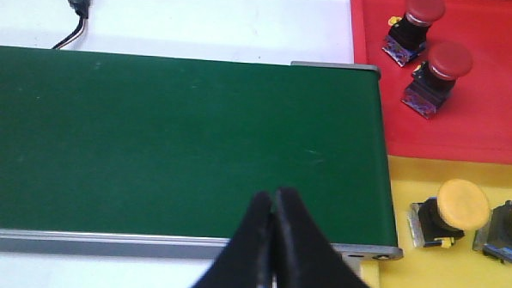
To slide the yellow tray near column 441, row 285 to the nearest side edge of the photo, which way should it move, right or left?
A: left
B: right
B

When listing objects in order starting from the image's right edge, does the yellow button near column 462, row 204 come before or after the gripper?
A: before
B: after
A

